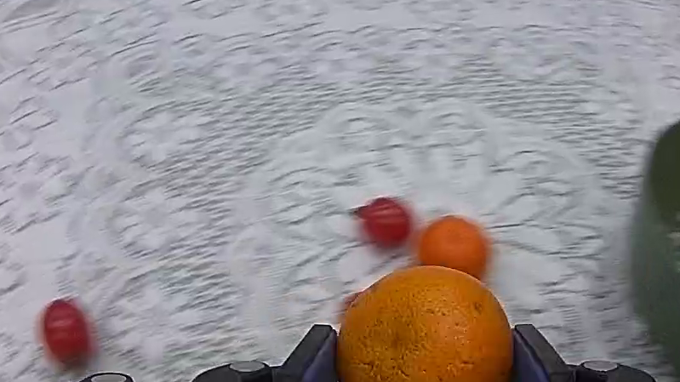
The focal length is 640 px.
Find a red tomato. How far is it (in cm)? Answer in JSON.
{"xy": [386, 219], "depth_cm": 36.3}
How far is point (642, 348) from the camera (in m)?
0.354
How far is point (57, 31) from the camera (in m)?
0.474
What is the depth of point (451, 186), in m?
0.422
